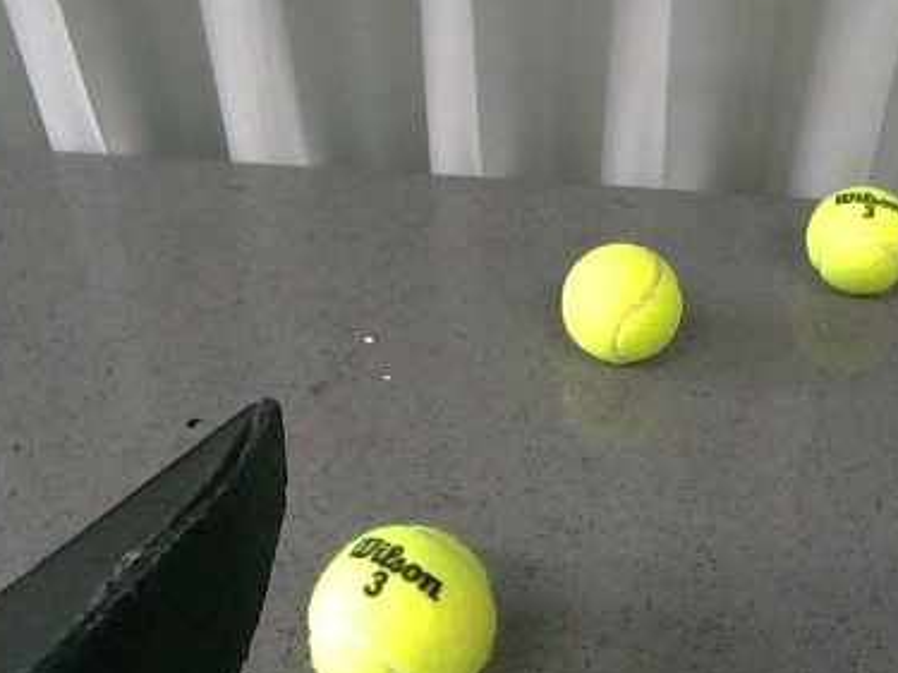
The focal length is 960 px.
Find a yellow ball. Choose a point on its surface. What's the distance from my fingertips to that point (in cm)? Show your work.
Where the fingertips would meet: pixel (664, 443), depth ~ 10.2 cm
Yellow ball: pixel (405, 621), depth ~ 32.1 cm
Forward = object depth - fingertip depth = 32.1 - 10.2 = 21.9 cm
Right of the fingertips ~ -6.8 cm
Down from the fingertips ~ 10.7 cm
Straight-line distance = sqrt(forward**2 + right**2 + down**2) = sqrt(21.9**2 + (-6.8)**2 + 10.7**2) = 25.3 cm
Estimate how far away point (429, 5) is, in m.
0.65
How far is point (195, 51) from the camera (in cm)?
69.9
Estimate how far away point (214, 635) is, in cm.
8.4
